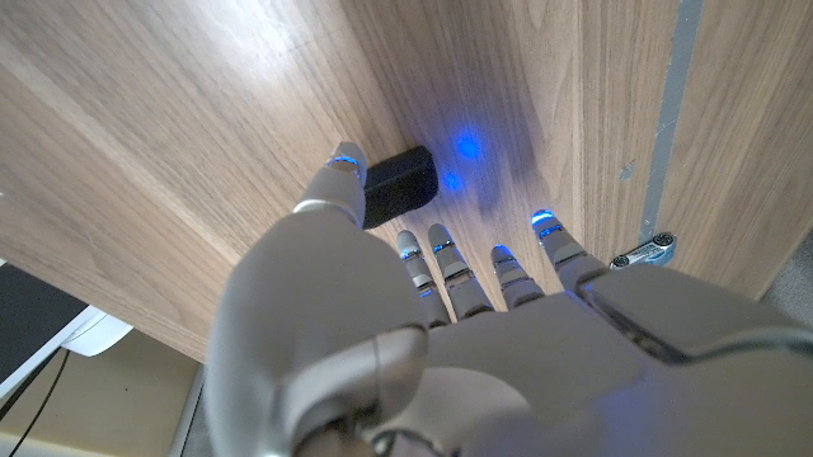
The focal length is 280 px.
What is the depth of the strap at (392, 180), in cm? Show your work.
Real size ≈ 3.6 cm
Endpoints: (383, 160), (406, 212)
Apparent size = sqrt((406 - 383)^2 + (212 - 160)^2) = 57 px
Distance from the camera = focal length * real size / apparent size = 280 * 3.6 / 57 = 17.7 cm
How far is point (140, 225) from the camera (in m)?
0.186
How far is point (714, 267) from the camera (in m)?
0.393
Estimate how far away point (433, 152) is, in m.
0.203
